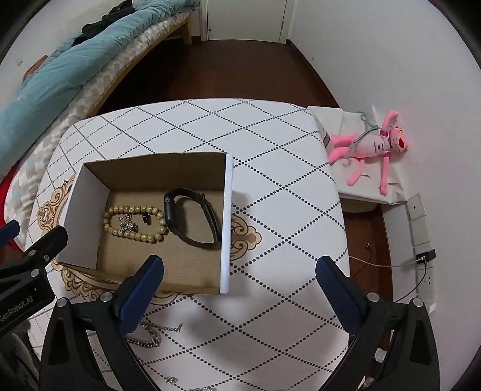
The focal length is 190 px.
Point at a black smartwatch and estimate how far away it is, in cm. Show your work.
Position in the image: (181, 192)
Opposite edges: (179, 187), (200, 247)
Size in pixels = √((200 − 179)² + (247 − 187)²) = 64 px
Real size ≈ 6.8 cm
Distance from the camera = focal length × real size / size in pixels = 190 × 6.8 / 64 = 20.2 cm
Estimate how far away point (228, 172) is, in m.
0.153
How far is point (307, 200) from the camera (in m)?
0.224
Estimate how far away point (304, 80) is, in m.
1.104
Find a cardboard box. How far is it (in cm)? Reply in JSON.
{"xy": [139, 180], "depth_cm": 19.2}
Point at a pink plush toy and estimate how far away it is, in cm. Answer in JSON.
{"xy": [391, 139], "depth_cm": 44.5}
